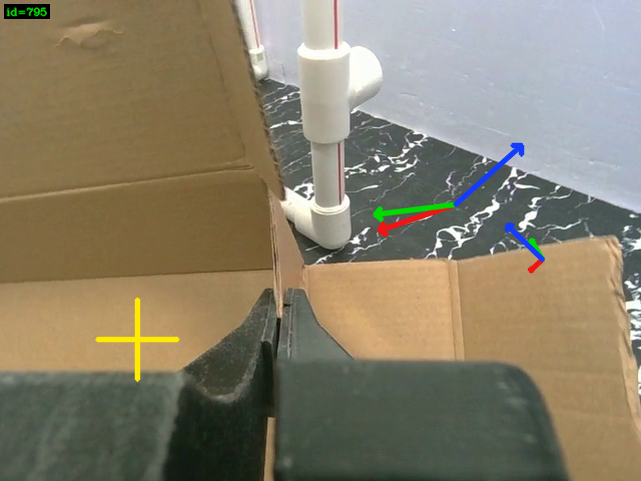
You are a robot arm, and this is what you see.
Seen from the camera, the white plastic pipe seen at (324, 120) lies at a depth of thirty centimetres.
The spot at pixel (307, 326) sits ten centimetres from the camera.
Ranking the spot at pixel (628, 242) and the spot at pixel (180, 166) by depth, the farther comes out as the spot at pixel (628, 242).
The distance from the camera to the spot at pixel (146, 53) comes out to thirteen centimetres.
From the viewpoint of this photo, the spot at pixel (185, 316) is twenty-one centimetres away.
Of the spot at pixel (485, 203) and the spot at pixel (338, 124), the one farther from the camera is the spot at pixel (485, 203).
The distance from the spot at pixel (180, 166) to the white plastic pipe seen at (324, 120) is sixteen centimetres.
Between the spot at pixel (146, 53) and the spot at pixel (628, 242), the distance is forty-one centimetres.
